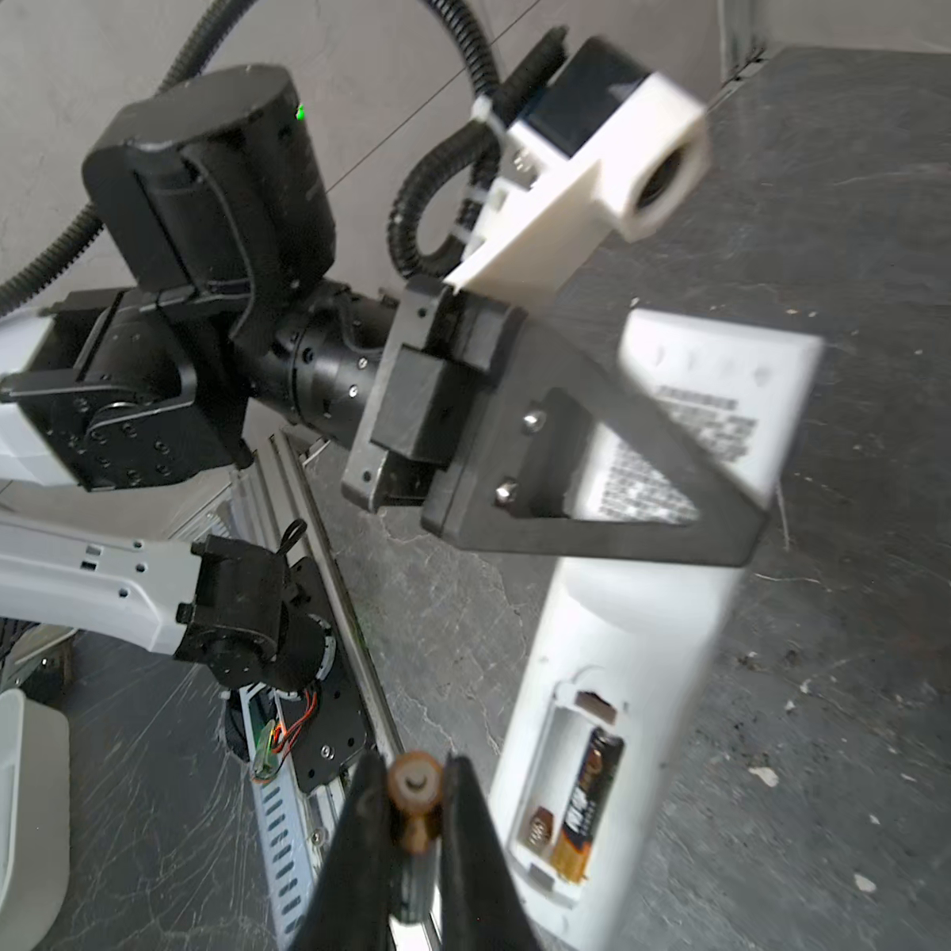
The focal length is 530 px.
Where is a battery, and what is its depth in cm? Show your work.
Position in the image: (604, 750)
Edge pixels: (563, 878), (609, 733)
Size in pixels = √((609 - 563)² + (878 - 733)²) = 152 px
Physical size ≈ 4.6 cm
Depth = focal length · physical size / size in pixels = 530 · 4.6 / 152 = 16.0 cm
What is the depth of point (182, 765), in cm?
49.6
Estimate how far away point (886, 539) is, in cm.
31.5
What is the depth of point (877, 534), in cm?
31.8
